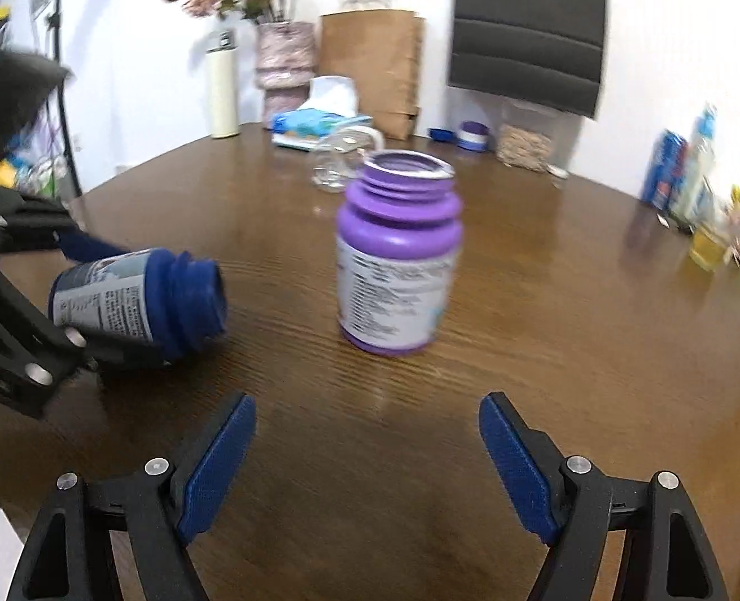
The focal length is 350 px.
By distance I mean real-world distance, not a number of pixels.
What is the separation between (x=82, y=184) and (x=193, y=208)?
1.555m

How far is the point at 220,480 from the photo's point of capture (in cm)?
7.7

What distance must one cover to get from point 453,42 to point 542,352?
1.672 ft

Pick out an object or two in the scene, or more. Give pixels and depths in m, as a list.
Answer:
- white bottle (222, 87): 0.544 m
- upright purple jar (396, 257): 0.153 m
- tissue box (317, 124): 0.467 m
- brown paper bag (373, 53): 0.533 m
- black bag (529, 25): 0.363 m

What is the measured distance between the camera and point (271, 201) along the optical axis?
35.0 cm

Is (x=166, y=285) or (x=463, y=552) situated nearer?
(x=463, y=552)

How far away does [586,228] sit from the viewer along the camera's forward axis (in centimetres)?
36.2

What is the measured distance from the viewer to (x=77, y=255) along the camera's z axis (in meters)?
0.150

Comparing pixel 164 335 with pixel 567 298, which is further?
pixel 567 298

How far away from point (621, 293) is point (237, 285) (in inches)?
12.91

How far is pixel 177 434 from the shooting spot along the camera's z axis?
0.143 metres

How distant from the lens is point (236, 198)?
14.00 inches

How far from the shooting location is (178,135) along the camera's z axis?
0.871 metres

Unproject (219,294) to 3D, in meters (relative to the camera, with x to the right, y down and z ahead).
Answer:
(-0.075, -0.003, 0.162)

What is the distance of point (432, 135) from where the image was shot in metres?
0.626

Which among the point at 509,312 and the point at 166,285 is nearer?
the point at 166,285

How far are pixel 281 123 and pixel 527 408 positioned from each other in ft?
1.732

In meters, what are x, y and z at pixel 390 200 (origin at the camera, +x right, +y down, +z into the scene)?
(0.009, -0.044, 0.147)
